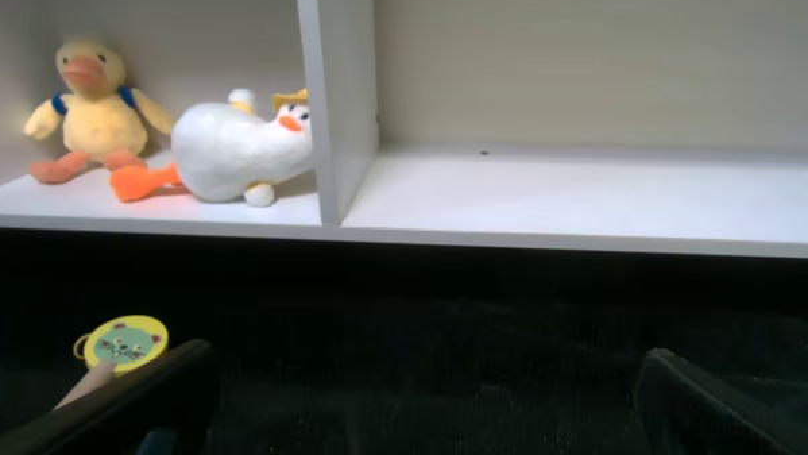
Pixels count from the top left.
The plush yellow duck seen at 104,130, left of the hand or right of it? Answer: left
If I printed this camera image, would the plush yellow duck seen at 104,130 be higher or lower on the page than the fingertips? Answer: higher
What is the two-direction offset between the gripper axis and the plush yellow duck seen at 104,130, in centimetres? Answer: 29.4cm left; 4.4cm down
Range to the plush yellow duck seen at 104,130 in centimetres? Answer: roughly 39.0cm
